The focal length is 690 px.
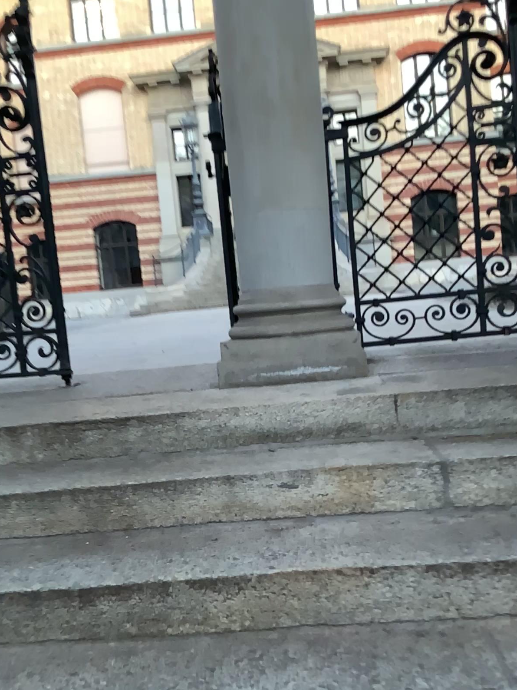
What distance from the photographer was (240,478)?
192 cm

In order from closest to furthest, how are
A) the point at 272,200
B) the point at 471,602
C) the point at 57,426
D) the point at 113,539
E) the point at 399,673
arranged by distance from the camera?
the point at 399,673, the point at 471,602, the point at 113,539, the point at 57,426, the point at 272,200

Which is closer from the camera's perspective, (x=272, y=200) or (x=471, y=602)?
(x=471, y=602)

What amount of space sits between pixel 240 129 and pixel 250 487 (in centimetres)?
145

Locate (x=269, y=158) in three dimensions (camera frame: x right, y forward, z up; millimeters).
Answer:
(42, 2616, 703)

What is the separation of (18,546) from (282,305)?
51.0 inches

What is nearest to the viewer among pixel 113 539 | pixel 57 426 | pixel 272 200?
pixel 113 539

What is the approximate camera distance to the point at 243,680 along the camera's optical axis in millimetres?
1330

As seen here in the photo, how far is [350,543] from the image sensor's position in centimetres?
163

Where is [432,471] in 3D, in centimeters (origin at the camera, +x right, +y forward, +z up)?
(45, 179, -33)

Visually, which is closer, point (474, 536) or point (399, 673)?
point (399, 673)

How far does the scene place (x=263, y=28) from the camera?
260 cm

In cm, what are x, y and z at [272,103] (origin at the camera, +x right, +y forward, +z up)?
(5, 260, 91)

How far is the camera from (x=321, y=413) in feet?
7.02

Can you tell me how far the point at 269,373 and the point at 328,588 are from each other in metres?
1.16

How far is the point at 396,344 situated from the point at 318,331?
857 millimetres

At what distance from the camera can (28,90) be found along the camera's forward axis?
323 cm

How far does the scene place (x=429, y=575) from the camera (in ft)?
4.89

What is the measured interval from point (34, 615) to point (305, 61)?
6.91 feet

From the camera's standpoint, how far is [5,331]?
11.2 feet

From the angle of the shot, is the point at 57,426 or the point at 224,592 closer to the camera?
the point at 224,592

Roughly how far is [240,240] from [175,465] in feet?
3.52

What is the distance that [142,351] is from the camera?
4.42m
